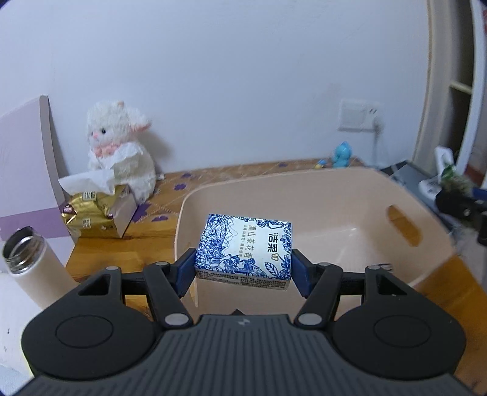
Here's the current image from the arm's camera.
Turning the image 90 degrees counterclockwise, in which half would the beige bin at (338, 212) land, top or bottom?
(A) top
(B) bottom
A
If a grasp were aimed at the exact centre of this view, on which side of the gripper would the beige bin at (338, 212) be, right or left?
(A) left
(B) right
B
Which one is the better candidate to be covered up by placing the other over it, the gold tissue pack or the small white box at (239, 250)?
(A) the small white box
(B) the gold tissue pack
A
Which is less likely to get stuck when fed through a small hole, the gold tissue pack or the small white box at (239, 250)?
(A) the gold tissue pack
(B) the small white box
B
